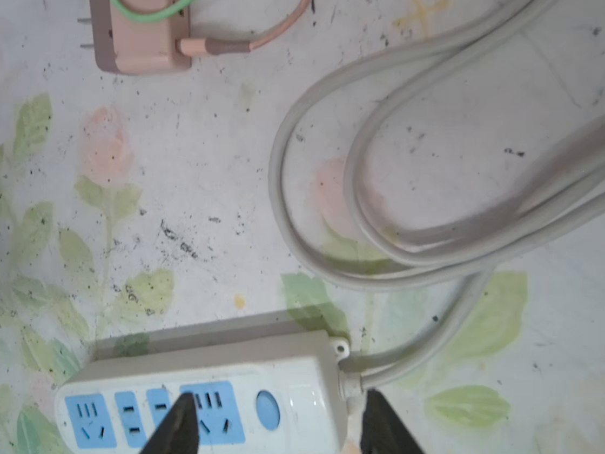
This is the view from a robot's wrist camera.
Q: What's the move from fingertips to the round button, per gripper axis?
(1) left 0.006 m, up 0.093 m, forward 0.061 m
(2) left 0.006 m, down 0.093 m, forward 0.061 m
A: 2
